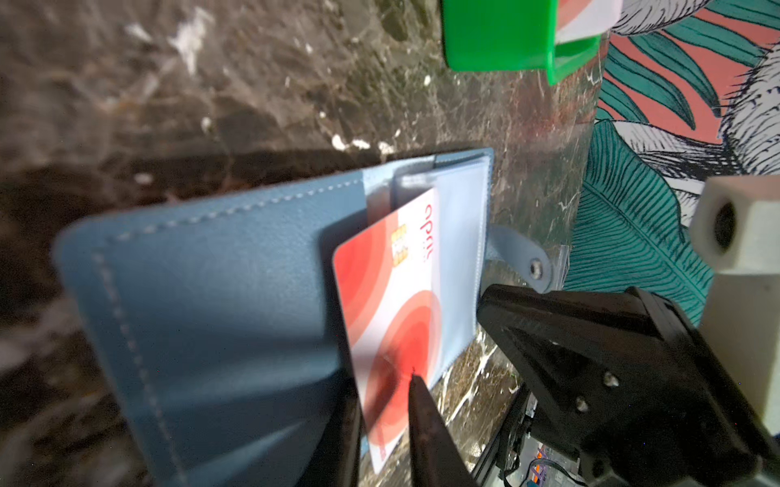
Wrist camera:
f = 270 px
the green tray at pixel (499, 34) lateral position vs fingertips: Right 3.8 centimeters.
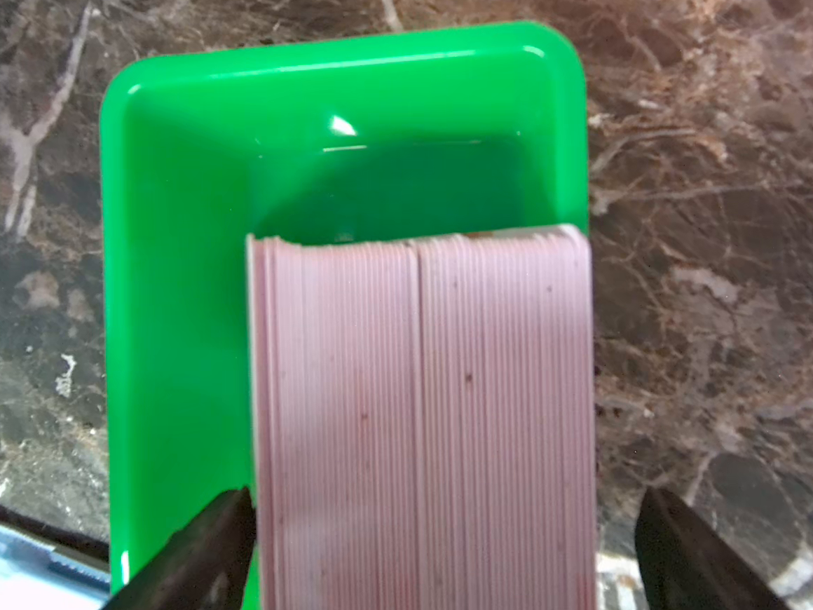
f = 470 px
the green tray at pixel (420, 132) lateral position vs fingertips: Left 0.6 centimeters.
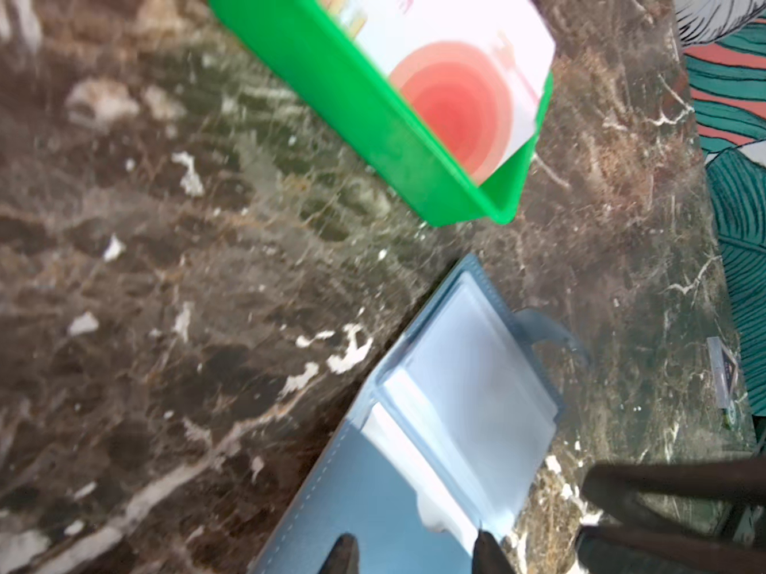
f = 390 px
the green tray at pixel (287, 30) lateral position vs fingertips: Left 3.8 centimeters.
